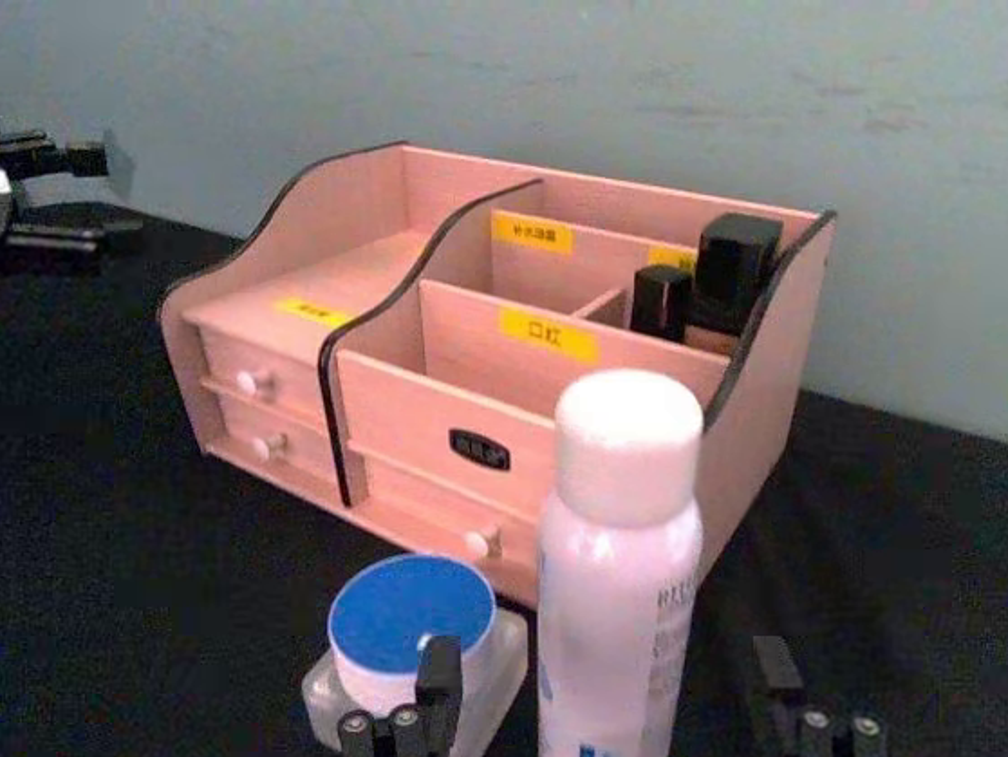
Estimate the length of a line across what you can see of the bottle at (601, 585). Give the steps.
Actual size ≈ 4.1 cm
Edge pixels: (541, 585), (696, 585)
Apparent size = 696 - 541 = 155 px
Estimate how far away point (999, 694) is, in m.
0.273
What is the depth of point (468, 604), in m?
0.236
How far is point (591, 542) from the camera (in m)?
0.173
